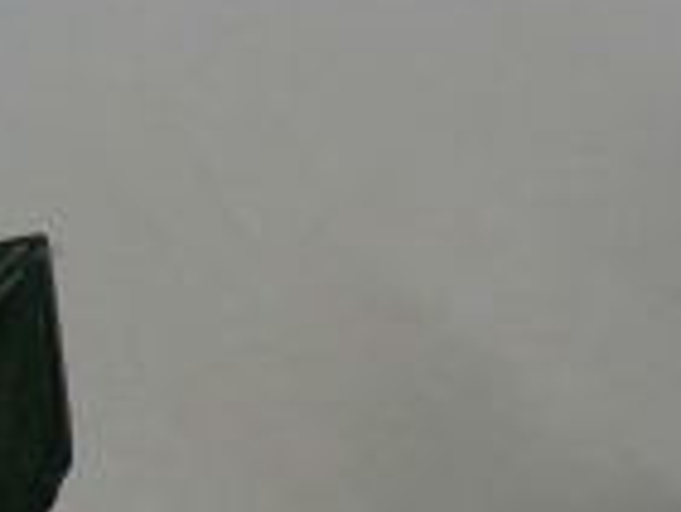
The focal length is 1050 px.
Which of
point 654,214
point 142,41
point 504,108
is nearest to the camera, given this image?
point 654,214

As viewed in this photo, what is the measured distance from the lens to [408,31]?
0.727 feet

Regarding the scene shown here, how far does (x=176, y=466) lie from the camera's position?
165 mm

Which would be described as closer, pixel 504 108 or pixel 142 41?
pixel 504 108

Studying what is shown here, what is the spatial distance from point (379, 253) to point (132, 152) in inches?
2.40

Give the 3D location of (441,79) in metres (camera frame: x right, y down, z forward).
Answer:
(0.021, -0.036, 0.209)

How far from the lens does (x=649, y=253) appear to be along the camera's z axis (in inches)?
6.73

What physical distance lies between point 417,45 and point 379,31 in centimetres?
1.1

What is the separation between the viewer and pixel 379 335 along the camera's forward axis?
0.172m

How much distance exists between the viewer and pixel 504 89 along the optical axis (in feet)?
0.668

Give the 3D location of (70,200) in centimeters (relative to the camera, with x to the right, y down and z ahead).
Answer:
(-5.2, -1.1, 20.9)

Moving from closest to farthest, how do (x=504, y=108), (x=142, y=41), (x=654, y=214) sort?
(x=654, y=214) → (x=504, y=108) → (x=142, y=41)

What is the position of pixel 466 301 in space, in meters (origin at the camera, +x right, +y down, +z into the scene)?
(0.021, 0.007, 0.173)

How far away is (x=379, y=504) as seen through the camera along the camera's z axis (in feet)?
0.502

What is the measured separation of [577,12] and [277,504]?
0.394 ft

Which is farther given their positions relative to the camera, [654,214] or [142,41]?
[142,41]

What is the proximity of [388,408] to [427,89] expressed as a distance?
7.3 cm

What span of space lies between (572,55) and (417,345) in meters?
0.074

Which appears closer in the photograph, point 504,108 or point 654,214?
point 654,214

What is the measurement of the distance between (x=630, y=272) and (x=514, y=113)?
0.045 meters

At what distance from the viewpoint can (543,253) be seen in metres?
0.176

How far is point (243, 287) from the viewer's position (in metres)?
0.185

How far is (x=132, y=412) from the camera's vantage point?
0.568 feet
